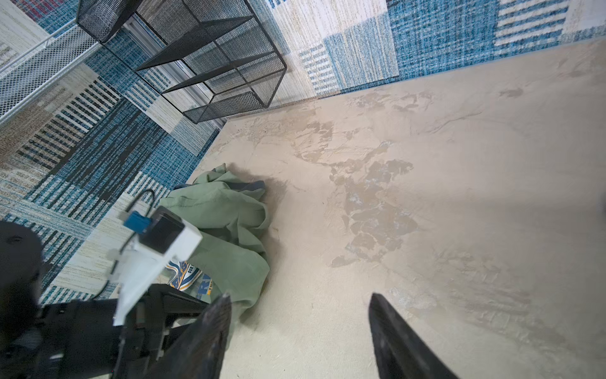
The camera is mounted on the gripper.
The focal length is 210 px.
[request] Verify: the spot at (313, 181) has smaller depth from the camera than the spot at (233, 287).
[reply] no
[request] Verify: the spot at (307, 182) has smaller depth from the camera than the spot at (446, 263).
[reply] no
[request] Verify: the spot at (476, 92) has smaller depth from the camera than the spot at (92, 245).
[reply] yes
